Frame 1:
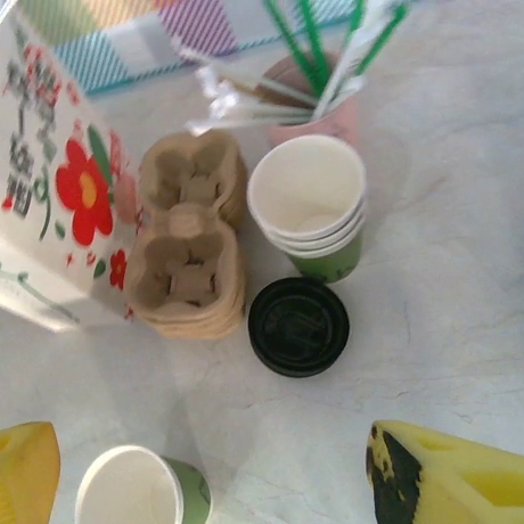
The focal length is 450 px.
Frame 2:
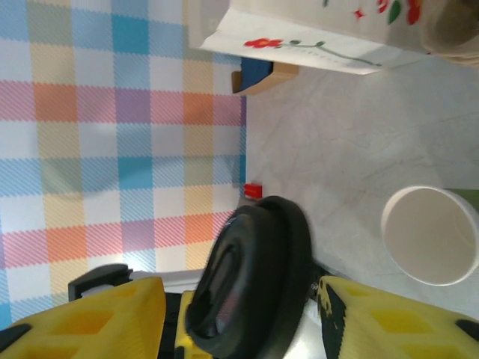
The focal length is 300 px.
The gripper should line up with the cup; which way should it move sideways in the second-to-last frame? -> left
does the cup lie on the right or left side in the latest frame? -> right
